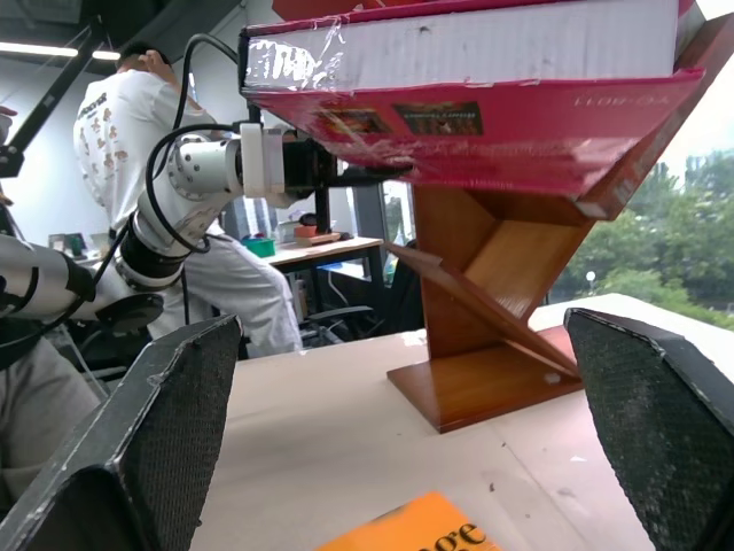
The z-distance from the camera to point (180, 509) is 6.9 centimetres.
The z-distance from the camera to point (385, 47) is 19.9 centimetres.
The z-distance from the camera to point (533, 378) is 51.0 centimetres.
